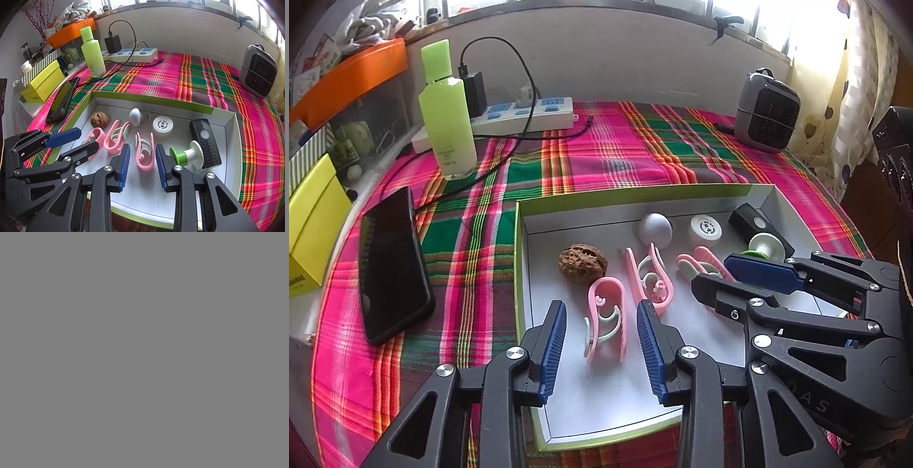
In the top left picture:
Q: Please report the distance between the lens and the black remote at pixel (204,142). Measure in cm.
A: 11.1 centimeters
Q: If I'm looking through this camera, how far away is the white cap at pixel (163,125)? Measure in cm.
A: 13.7 centimeters
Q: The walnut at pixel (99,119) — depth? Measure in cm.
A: 15.3 centimeters
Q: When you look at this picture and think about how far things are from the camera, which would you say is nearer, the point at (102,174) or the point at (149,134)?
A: the point at (102,174)
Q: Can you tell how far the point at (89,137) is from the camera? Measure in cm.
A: 14.3 centimeters
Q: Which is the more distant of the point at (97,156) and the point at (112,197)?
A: the point at (97,156)
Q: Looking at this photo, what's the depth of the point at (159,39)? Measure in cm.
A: 38.0 centimeters
